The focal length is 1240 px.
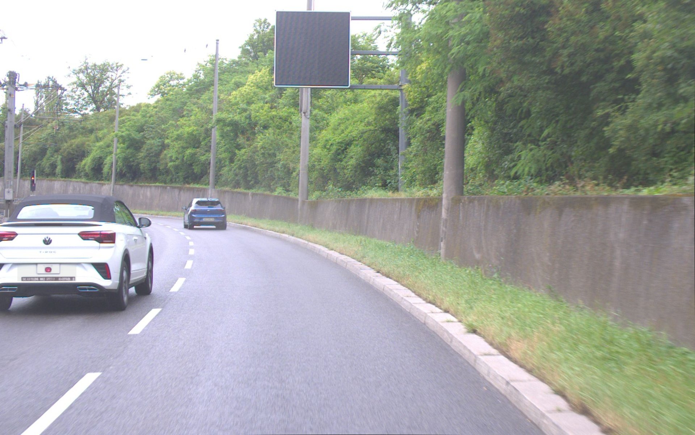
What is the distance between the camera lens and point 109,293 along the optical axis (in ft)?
48.8

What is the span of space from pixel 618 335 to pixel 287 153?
2300 inches

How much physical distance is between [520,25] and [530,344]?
7545 millimetres

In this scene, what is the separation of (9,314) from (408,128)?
27373mm

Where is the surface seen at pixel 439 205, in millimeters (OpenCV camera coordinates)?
(1917, -156, 25115)

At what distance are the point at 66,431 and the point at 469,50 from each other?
14.1 metres

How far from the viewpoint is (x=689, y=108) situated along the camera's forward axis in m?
14.5

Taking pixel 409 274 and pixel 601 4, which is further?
pixel 409 274

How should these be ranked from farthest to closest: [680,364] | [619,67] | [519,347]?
[619,67]
[519,347]
[680,364]

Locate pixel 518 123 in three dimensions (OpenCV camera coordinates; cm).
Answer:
(355, -181, 2542)

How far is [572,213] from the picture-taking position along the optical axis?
14.4m

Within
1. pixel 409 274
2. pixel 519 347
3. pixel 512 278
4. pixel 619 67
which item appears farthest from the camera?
pixel 409 274

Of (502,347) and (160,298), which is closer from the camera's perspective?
(502,347)

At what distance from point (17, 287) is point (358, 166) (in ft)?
97.3

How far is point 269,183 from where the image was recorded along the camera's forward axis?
247 ft

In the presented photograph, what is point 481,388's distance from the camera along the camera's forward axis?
394 inches

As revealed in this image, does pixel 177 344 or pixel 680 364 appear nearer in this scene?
pixel 680 364

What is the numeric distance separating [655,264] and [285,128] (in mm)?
62773

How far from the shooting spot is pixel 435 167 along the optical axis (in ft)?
111

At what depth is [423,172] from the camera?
36.5 meters

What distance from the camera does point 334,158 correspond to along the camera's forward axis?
47652 mm

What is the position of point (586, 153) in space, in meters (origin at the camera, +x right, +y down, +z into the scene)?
(3.91, -0.95, 20.08)

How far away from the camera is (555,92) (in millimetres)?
16783
